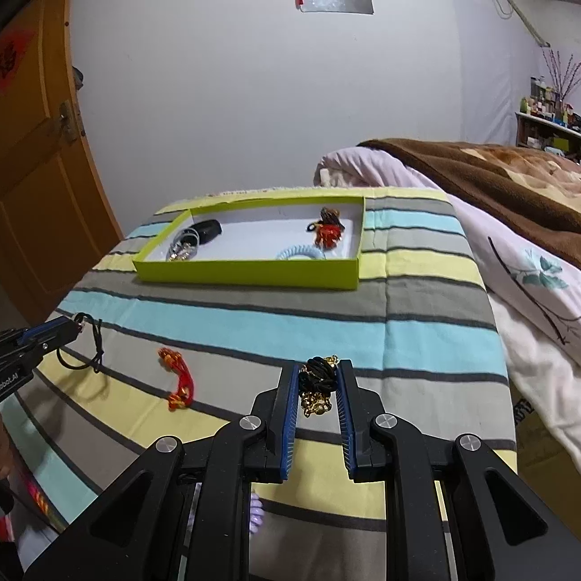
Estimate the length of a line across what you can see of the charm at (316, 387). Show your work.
Actual size ≈ 2.6 cm
Opposite edges: (315, 414), (318, 357)
Apparent size = √((318 − 315)² + (414 − 357)²) = 57 px
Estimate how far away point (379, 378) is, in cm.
18.2
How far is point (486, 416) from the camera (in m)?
0.14
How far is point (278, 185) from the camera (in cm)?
133.1
